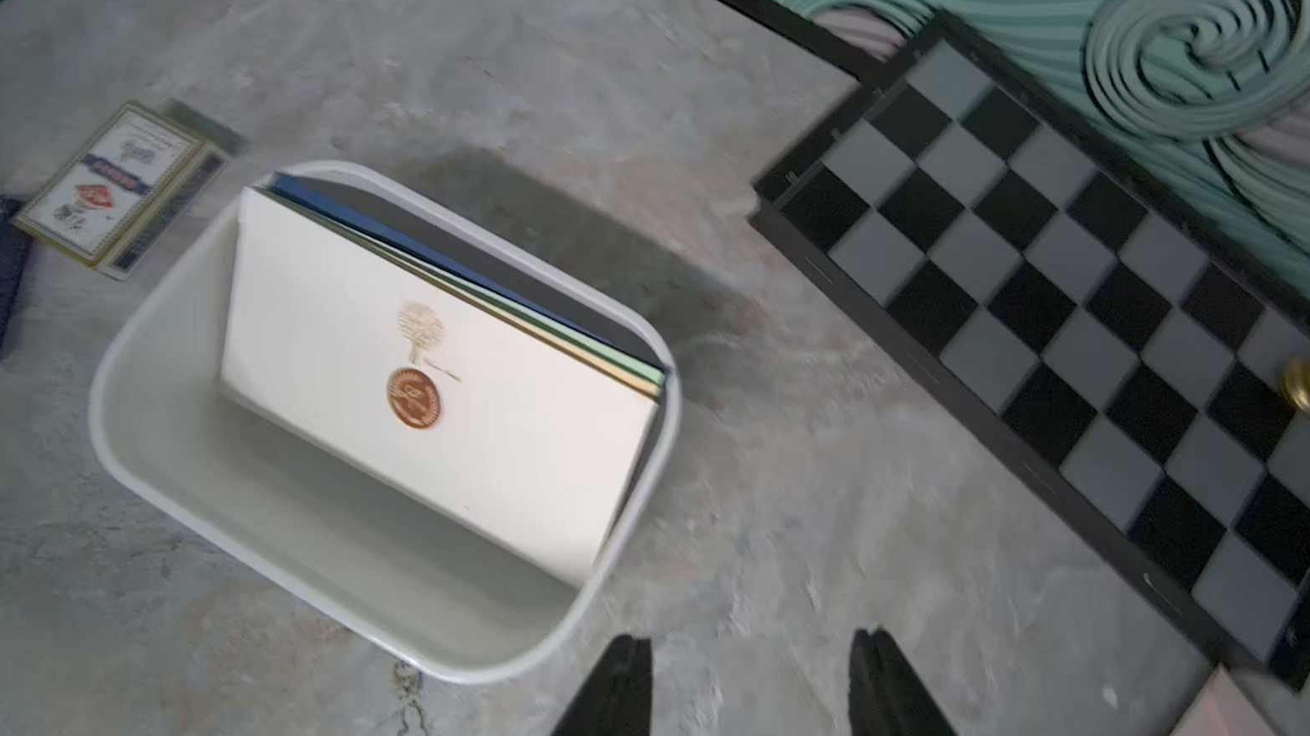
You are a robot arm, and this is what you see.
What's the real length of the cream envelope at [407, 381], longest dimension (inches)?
8.6 inches.
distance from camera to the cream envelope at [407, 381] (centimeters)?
27.0 centimeters.
